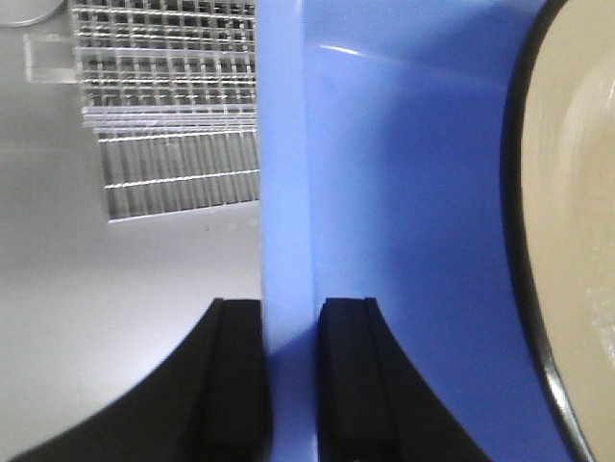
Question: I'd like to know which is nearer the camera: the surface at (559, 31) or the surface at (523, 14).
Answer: The surface at (559, 31).

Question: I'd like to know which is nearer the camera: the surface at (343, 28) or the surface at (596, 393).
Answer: The surface at (596, 393).

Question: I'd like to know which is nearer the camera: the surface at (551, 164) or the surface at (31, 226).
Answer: The surface at (551, 164).

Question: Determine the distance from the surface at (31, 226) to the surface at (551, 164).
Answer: 41.9 inches.

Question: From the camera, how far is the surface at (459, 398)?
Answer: 6.8 inches.

